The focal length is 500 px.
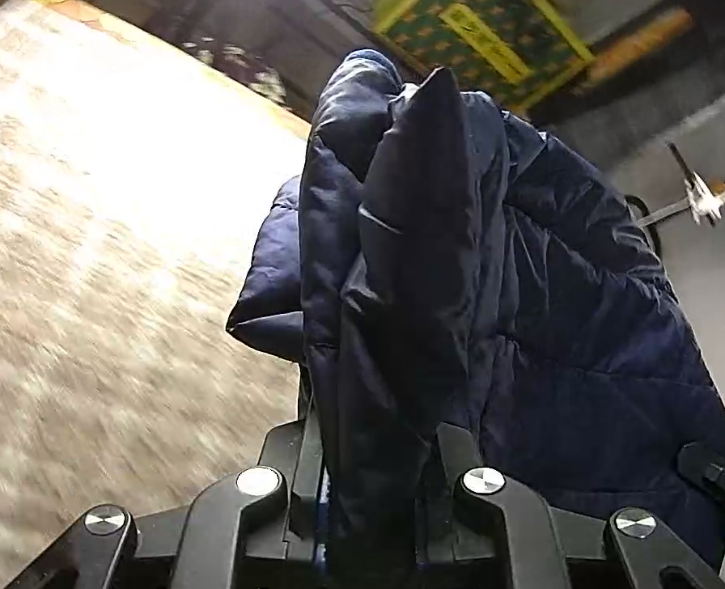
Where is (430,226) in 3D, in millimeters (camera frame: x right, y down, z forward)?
(11, -11, 79)

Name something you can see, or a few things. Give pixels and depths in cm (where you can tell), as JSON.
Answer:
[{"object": "dark navy quilted puffer jacket", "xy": [487, 298]}, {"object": "yellow-green patterned box", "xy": [479, 23], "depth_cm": 77.3}]

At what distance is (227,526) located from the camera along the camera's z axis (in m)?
0.068

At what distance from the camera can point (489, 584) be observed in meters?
0.066

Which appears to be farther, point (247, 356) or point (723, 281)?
point (723, 281)

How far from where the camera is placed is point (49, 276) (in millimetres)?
232

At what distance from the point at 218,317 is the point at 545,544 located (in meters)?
0.257

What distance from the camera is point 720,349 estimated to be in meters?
1.263

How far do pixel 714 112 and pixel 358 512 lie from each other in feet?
3.179

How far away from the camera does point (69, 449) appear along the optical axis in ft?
0.664

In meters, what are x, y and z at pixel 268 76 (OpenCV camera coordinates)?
(-0.133, -0.304, 0.645)

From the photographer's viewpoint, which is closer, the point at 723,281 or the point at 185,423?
the point at 185,423

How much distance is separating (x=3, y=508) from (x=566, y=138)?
97.9cm

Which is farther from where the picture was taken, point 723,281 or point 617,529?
point 723,281

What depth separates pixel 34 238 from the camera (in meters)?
0.233

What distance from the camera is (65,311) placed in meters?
0.231

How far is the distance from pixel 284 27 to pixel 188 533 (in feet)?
3.002

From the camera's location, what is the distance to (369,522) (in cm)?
8.2
